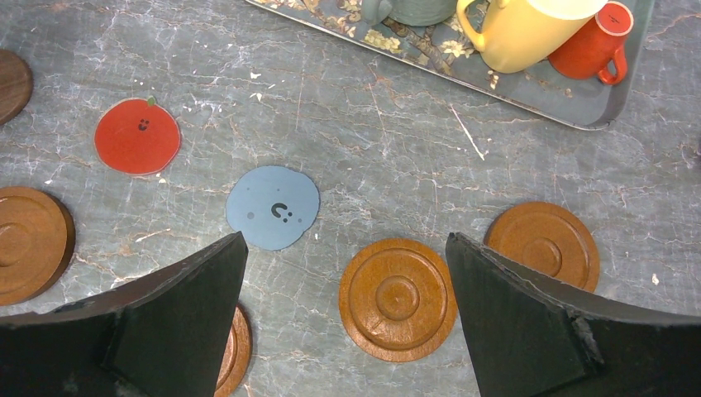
**Question:** Along the approach axis only, how far from the fingertips to the amber coaster located at [398, 308]? Round it.
**Answer:** Roughly 5cm.

**Question:** Does the red coaster located at [137, 132] lie left or right of the jaws?
**Answer:** Left.

**Question:** Is the tool tip left of the dark brown coaster located at [37, 229]? (Y/N)
**Answer:** N.

**Question:** Find the left/right offset of the amber coaster located at [398, 308] relative to the tips of the gripper. Round it.
**Answer:** 5cm right.

**Question:** Give the lateral move that would center the gripper on the blue coaster located at [274, 196]. Round it.
**Answer:** 7cm left.

**Question:** Along the direction of approach, how far does the blue coaster located at [274, 196] lie ahead of the tips? Round it.
**Answer:** Roughly 14cm.

**Question:** What's the approach-axis offset to the dark brown coaster located at [37, 229] from the fingertips? Round it.
**Answer:** Roughly 11cm.

